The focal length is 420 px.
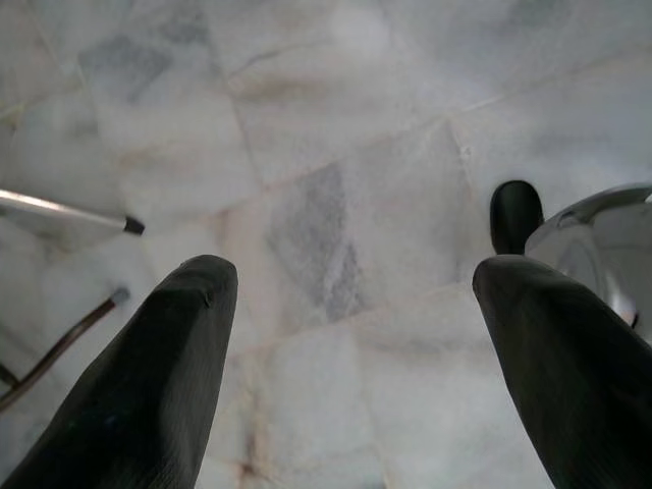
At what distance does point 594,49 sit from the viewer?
0.550 m

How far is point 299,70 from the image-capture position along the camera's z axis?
25.45 inches

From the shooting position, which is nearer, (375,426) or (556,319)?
(556,319)

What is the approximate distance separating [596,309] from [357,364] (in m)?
0.634

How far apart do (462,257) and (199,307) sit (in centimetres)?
58.9

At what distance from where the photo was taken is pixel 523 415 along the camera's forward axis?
8.0 cm

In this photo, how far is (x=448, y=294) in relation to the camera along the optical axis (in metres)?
0.628

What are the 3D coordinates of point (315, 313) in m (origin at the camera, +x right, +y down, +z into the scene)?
(-0.023, 0.112, 0.683)

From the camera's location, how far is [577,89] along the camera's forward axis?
1.832ft

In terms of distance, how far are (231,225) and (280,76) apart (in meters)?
0.253

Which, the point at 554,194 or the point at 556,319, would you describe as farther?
the point at 554,194

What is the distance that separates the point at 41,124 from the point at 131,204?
274mm

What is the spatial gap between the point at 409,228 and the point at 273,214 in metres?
0.219

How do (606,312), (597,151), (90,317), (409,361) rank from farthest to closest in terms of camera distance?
(90,317) → (409,361) → (597,151) → (606,312)

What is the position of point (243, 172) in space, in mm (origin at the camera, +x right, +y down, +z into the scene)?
(-140, -119, 687)

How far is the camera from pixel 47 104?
81.5cm

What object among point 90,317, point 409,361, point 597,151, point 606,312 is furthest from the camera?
point 90,317

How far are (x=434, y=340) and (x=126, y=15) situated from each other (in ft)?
2.478

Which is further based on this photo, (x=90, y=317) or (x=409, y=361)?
(x=90, y=317)

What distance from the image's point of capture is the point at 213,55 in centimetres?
67.8

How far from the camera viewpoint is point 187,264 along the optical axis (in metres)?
0.088

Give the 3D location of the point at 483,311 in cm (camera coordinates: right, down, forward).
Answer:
(3.8, 1.6, 10.1)

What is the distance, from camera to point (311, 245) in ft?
2.208
